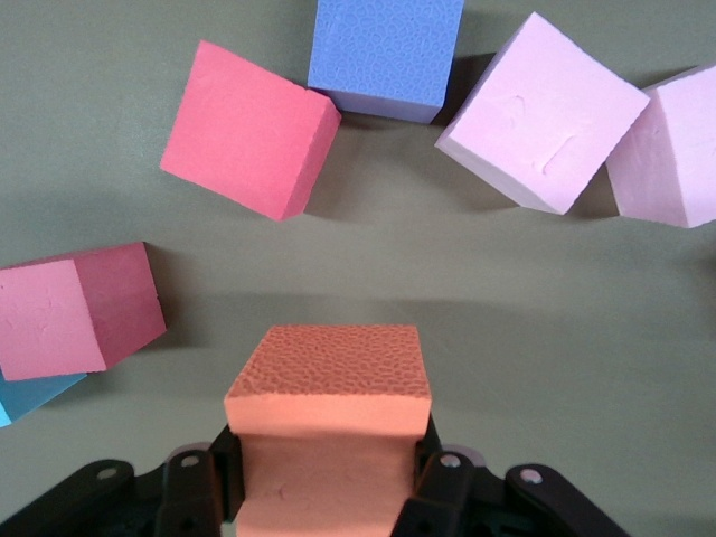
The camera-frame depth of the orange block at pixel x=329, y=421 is 13.1 cm.
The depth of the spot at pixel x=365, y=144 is 24.8 cm.
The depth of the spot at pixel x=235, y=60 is 18.7 cm.
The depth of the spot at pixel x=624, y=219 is 24.8 cm.
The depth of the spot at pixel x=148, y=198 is 26.3 cm.
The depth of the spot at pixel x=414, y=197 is 25.3 cm.
